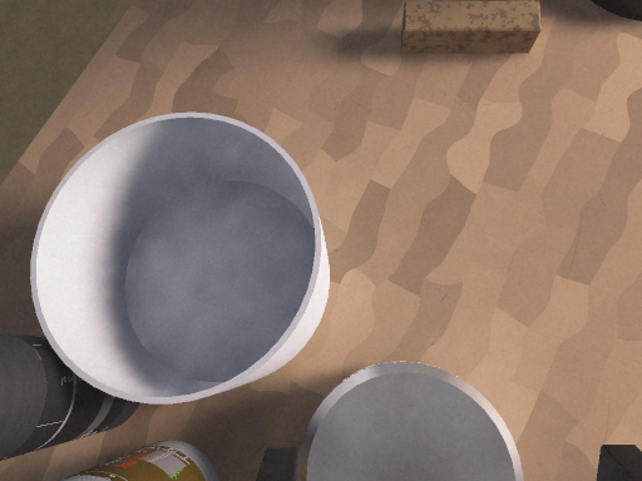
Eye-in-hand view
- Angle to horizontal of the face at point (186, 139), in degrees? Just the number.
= 89
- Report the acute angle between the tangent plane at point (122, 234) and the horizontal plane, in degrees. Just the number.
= 88
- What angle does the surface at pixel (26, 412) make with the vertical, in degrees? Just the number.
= 0
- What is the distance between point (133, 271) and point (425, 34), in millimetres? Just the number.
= 194
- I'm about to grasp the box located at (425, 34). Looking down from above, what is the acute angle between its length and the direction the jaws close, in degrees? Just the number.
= 5
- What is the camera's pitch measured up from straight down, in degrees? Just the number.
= 15
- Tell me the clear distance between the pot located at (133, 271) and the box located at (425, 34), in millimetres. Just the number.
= 103
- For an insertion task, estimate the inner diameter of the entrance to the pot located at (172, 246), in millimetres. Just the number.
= 104
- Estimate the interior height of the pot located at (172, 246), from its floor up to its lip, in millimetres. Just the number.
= 61
